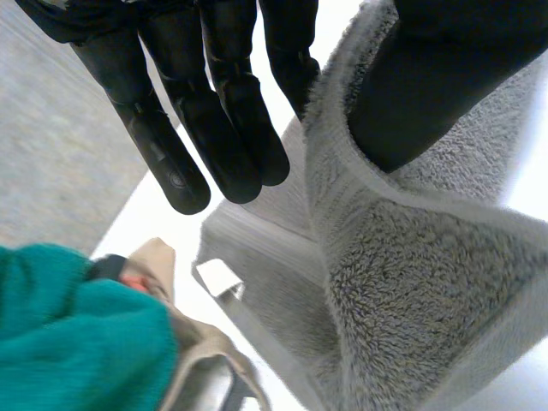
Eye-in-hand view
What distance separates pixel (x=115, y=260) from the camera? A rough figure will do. 32 cm.
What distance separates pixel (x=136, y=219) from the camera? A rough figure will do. 59 cm.
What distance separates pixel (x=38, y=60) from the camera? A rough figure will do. 56 cm.
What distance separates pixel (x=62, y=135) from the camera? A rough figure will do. 60 cm.
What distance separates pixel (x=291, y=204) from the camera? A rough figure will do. 34 cm.
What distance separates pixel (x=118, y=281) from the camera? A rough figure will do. 31 cm.
